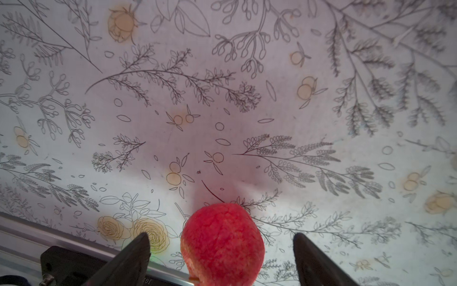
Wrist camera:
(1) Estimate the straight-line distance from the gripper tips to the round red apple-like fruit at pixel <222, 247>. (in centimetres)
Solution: ~0.6 cm.
